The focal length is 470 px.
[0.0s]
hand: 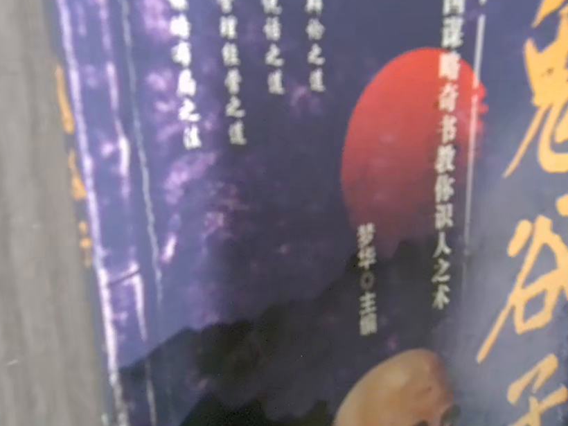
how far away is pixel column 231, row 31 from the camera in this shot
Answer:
Approximately 7.1 cm
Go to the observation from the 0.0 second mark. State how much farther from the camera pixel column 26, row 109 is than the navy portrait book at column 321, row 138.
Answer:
Approximately 2.9 cm
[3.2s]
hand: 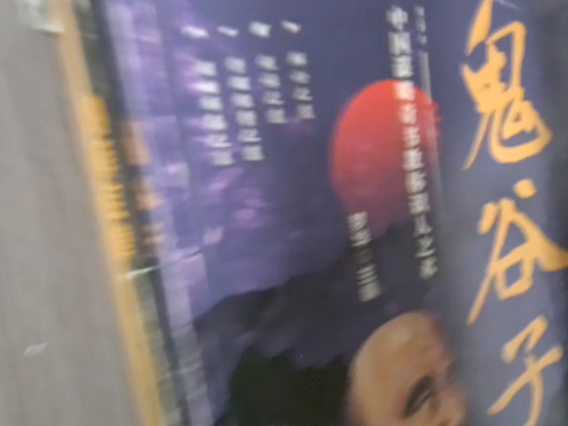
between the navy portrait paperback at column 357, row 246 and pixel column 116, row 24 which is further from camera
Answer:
The navy portrait paperback at column 357, row 246
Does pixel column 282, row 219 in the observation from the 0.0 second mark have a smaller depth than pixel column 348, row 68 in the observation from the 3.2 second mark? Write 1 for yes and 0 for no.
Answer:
1
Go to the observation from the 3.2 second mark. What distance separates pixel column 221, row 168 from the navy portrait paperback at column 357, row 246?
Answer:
Approximately 4.2 cm
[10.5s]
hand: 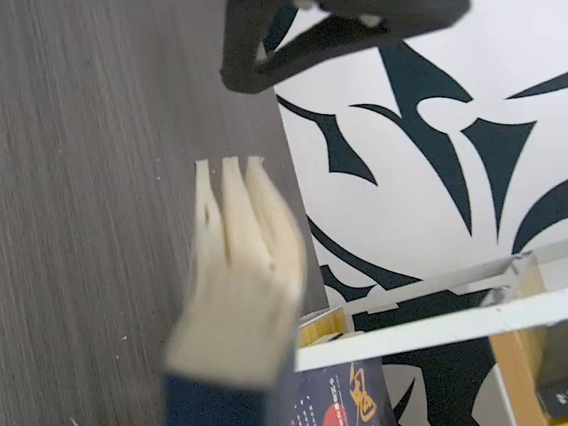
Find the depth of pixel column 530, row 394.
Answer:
Approximately 21.2 cm
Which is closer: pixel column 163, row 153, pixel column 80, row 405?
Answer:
Pixel column 80, row 405
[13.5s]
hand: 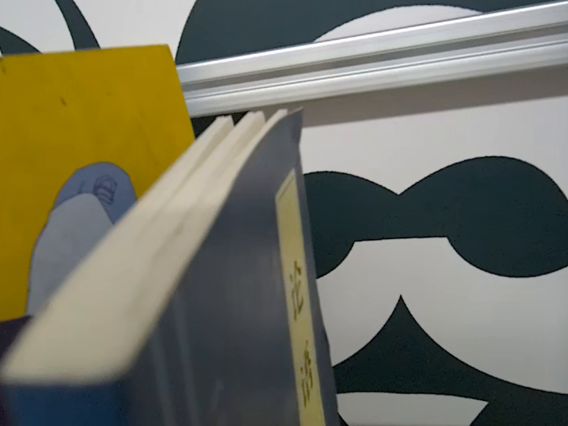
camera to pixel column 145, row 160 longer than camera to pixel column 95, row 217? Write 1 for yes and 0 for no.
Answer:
1
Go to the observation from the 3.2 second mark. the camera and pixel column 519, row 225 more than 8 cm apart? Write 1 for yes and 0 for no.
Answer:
1
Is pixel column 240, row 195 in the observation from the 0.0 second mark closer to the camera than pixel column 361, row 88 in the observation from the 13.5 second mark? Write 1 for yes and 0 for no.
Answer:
1
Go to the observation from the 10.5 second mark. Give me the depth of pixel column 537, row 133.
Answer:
Approximately 47.8 cm
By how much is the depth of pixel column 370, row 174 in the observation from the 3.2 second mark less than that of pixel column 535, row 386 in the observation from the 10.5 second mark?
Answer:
8.7 cm
